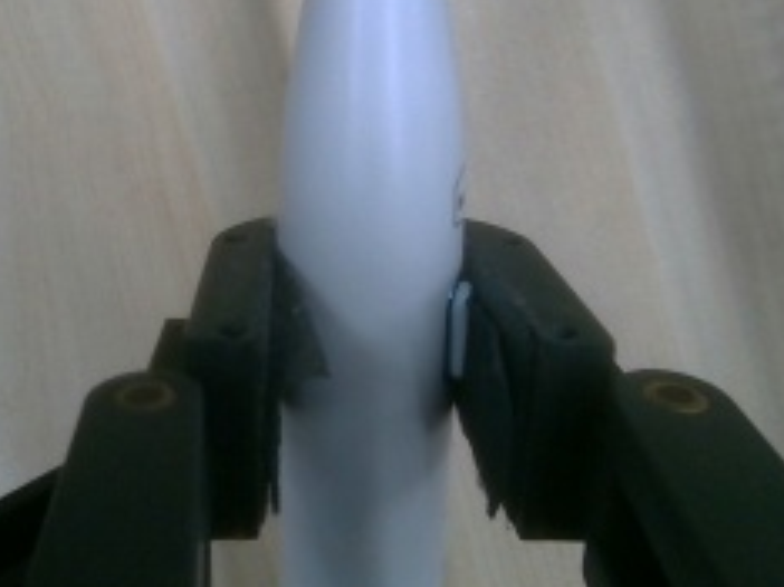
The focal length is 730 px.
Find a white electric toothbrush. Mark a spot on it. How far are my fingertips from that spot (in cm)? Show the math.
Where the fingertips would meet: pixel (354, 270), depth ≈ 11.2 cm
White electric toothbrush: pixel (370, 216), depth ≈ 8.4 cm
Ahead = object depth - fingertip depth = 8.4 - 11.2 = -2.8 cm
Right of the fingertips ≈ 0.0 cm
Down from the fingertips ≈ -0.8 cm
Distance = √(ahead² + right² + down²) = √((-2.8)² + 0.0² + (-0.8)²) = 2.9 cm
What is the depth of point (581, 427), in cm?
7.3
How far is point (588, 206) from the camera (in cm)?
14.3
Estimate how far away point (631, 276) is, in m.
0.145
